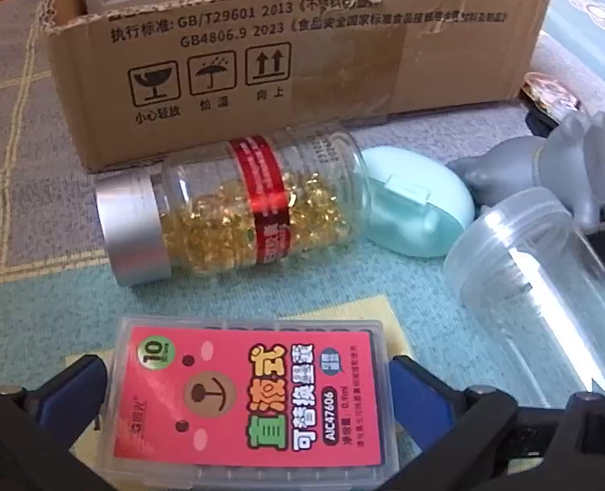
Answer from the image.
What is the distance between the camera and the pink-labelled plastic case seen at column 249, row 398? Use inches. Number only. 5.3
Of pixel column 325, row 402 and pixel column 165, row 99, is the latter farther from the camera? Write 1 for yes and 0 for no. 1
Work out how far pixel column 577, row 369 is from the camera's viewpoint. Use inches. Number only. 5.4
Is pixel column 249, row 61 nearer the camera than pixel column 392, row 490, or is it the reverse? pixel column 392, row 490
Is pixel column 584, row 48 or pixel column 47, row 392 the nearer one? pixel column 47, row 392
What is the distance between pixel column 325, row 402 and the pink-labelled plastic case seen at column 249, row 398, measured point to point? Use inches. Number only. 0.9
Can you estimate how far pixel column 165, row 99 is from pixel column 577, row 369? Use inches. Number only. 7.2
